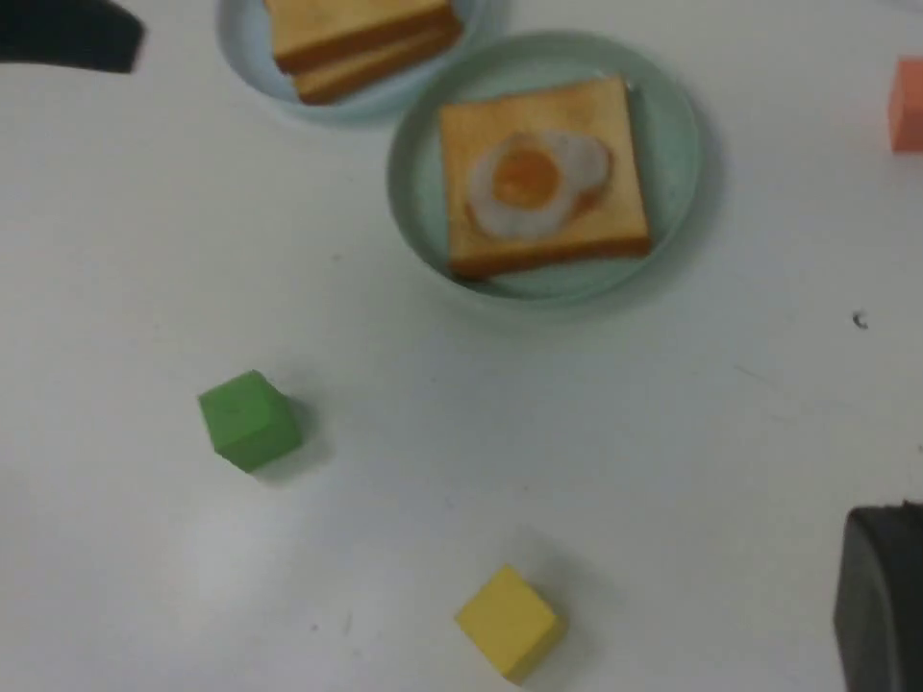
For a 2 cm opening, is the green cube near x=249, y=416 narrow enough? no
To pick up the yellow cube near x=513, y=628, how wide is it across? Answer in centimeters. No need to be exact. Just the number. 4
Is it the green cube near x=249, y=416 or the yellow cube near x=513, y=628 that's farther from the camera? green cube
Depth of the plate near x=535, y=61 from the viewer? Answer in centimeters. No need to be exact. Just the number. 56
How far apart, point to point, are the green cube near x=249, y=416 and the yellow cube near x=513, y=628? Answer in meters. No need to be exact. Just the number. 0.18
